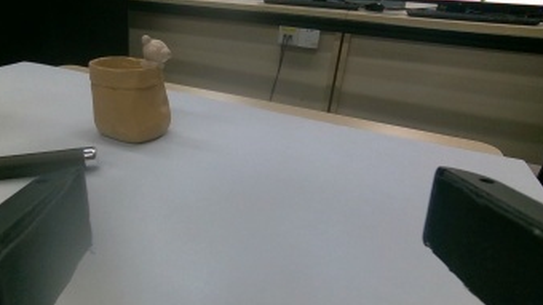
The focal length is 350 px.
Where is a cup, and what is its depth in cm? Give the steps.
Pixel: (131, 110)
Endpoints: (93, 102), (167, 95)
Size in pixels = √((167 - 93)² + (102 - 95)²) = 74 px
Physical size ≈ 7.7 cm
Depth = focal length · physical size / size in pixels = 350 · 7.7 / 74 = 36.4 cm
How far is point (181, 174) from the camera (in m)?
0.318
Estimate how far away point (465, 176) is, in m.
0.080
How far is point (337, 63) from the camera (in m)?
1.461
